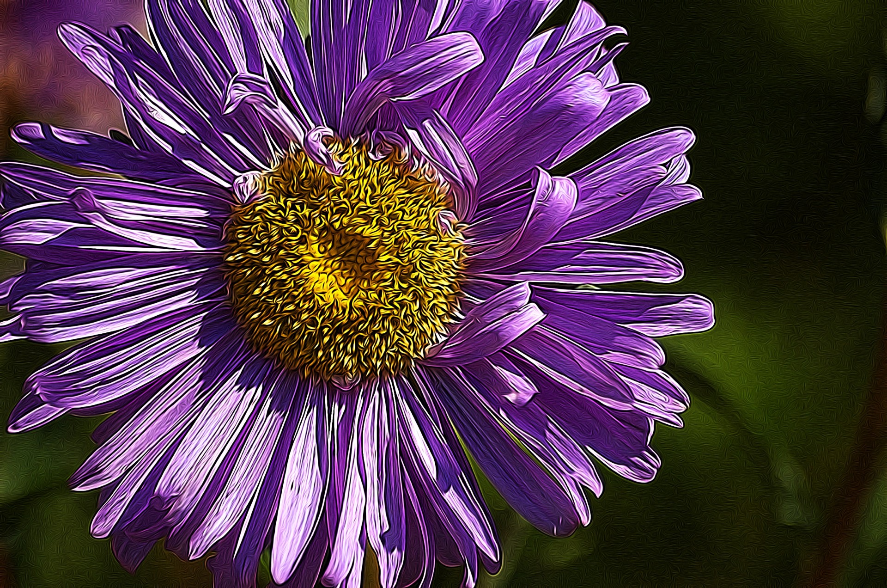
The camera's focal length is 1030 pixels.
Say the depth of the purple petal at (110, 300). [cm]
6.4
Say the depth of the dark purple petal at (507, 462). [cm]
6.5
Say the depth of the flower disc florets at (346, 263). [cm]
6.7
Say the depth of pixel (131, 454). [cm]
6.4
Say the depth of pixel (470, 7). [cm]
6.0
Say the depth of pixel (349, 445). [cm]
6.7
